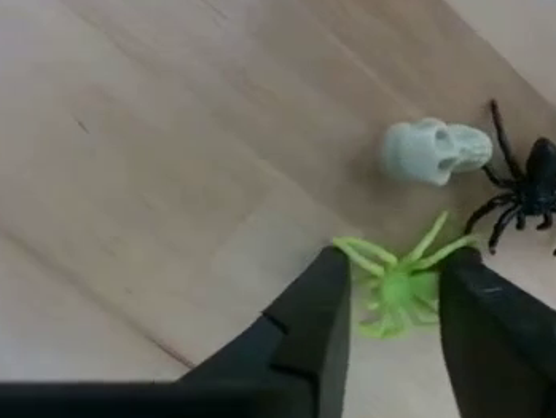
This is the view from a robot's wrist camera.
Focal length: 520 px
Q: If the photo were rotated 180 degrees, which side would the black spider at x=534, y=198 end up on, left or right?
A: Left.
Q: Measuring each object's horizontal distance from the right edge of the image, which is farther, the green spider at x=402, y=286 or the black spider at x=534, y=198?
A: The green spider.
Q: For a loop over y counting up from 0 in top-left-origin pixel coordinates, which is reached first, the green spider at x=402, y=286 or the black spider at x=534, y=198?
A: The black spider.
